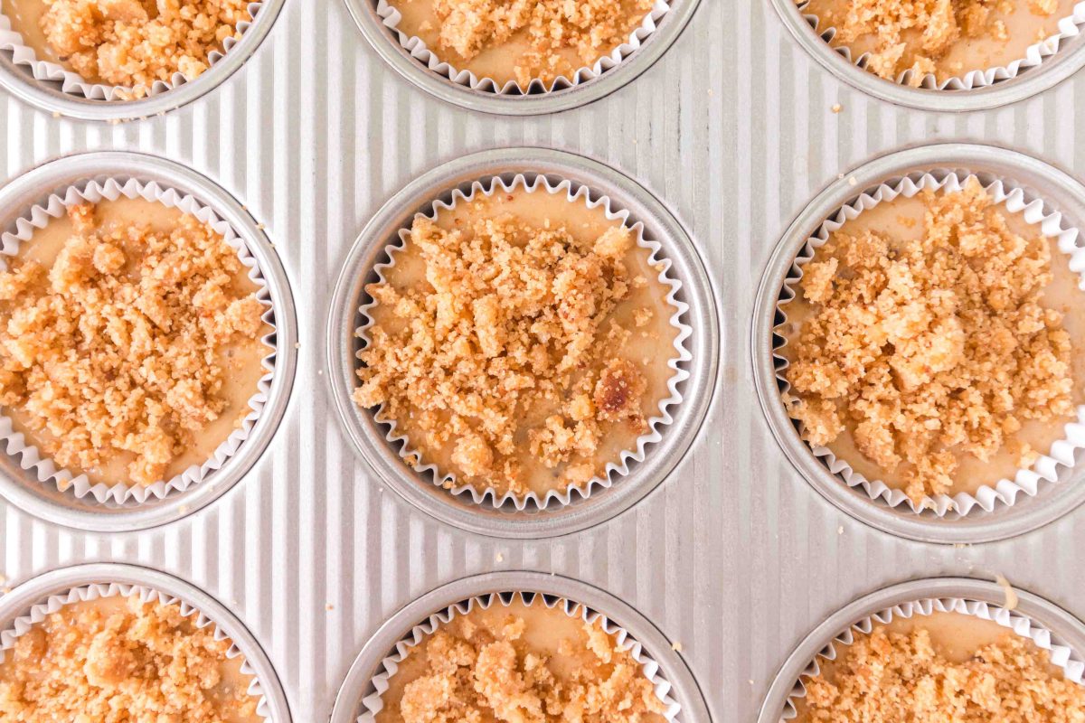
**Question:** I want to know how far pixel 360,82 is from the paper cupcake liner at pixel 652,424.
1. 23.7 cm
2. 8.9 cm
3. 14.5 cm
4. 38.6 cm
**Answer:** 2. 8.9 cm

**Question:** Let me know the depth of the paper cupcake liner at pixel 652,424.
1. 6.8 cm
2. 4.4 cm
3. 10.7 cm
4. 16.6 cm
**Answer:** 4. 16.6 cm

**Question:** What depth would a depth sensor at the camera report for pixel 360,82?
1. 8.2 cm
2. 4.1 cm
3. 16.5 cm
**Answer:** 3. 16.5 cm

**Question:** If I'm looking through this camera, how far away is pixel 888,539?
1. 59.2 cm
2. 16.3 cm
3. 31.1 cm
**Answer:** 2. 16.3 cm

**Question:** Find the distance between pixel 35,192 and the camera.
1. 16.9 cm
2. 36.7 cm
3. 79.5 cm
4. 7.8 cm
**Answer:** 1. 16.9 cm

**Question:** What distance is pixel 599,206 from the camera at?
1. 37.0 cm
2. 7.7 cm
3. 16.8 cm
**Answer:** 3. 16.8 cm

